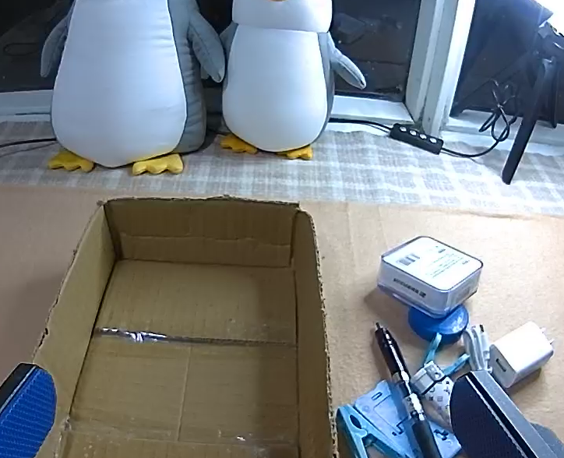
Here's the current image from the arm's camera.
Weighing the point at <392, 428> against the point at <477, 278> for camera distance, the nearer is the point at <392, 428>.
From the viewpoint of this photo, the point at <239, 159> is 21.1 in away.
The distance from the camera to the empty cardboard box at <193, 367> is 12.6 in.
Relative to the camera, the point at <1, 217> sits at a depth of 16.9 in.
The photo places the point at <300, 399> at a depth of 11.9 in.
